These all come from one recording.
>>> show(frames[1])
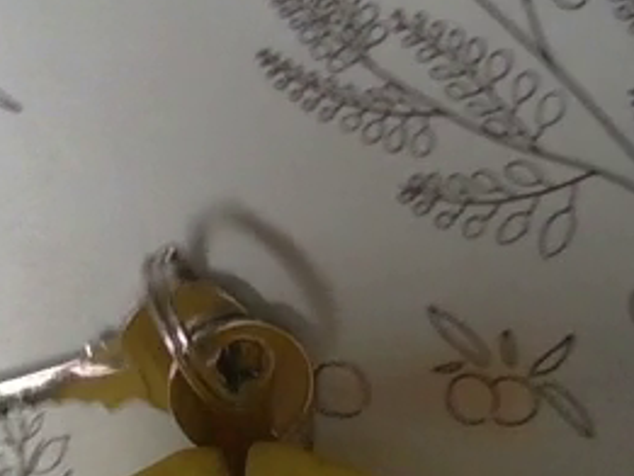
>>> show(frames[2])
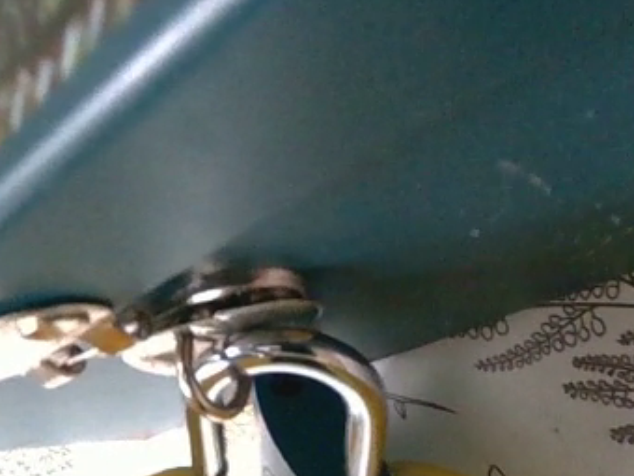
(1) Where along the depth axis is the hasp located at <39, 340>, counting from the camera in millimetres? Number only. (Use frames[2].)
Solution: 58
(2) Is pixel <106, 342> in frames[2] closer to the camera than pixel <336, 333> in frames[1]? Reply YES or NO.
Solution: YES
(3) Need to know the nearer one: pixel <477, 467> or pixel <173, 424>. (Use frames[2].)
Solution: pixel <477, 467>
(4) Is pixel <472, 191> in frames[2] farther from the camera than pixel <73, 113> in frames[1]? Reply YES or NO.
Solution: NO
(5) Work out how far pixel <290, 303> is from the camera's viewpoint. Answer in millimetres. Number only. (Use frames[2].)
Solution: 69
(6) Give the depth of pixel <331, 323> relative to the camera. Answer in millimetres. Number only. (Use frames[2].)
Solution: 86
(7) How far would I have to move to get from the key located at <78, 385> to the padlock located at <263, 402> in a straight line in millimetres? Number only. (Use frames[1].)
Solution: 19
